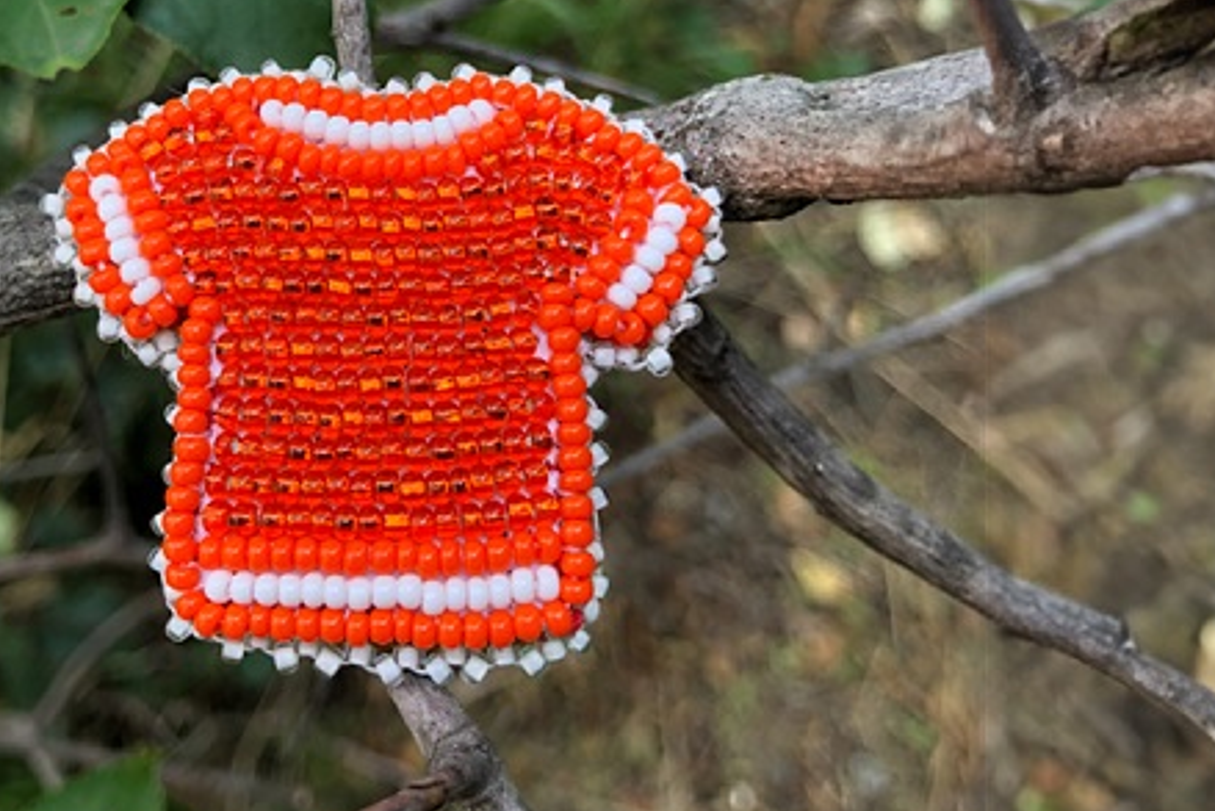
Question: Give me the depth of the beaded t-shirt ornament located at 386,352. (Unit: metres)
Answer: 0.199 m

Question: Determine the distance from the surface at 397,424 to the surface at 494,629. (Unit: metres)
Answer: 0.021 m

Question: What depth does the camera see the surface at 397,424 at, in metres?
Answer: 0.201 m

Question: How far does the camera sit from the surface at 291,23, in metres?
Answer: 0.204 m

